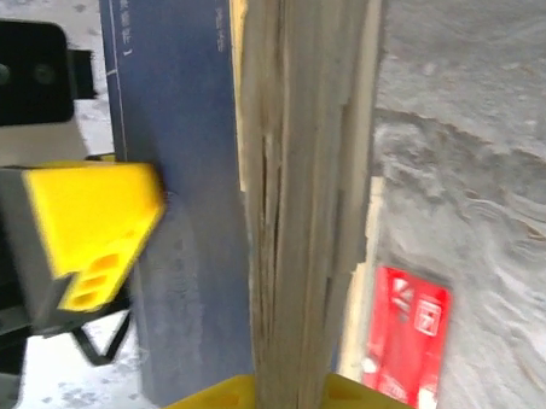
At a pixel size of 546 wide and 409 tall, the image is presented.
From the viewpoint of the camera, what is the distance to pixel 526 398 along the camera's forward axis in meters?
0.264

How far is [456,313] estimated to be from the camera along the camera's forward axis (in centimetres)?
32.1

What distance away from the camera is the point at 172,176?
0.476 ft

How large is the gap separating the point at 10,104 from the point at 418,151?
0.288 metres

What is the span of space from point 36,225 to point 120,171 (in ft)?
0.099

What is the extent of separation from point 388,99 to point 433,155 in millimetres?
86

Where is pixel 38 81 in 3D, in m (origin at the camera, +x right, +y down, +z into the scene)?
(-0.099, -0.052, 0.200)

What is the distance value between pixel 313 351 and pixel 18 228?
12.9 cm

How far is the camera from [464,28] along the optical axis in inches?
13.44

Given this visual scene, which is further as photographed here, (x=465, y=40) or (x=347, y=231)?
(x=465, y=40)

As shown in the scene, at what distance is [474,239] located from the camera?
313 mm

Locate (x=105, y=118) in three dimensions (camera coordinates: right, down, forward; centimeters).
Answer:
(-23.7, -12.1, 67.3)

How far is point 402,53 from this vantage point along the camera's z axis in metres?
0.407

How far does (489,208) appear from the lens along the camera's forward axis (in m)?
0.303

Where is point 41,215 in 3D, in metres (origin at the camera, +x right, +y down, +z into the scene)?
(-0.068, 0.003, 0.139)

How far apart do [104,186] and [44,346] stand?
25.53 inches

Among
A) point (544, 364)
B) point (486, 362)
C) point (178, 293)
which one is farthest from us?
point (486, 362)

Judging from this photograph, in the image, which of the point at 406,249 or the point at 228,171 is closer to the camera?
the point at 228,171

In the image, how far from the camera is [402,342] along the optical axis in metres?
0.359

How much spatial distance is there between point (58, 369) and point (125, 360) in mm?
96

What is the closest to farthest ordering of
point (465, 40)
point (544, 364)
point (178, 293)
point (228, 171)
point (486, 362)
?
point (228, 171), point (178, 293), point (544, 364), point (486, 362), point (465, 40)

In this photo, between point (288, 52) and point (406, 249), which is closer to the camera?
point (288, 52)

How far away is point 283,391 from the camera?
0.206 ft
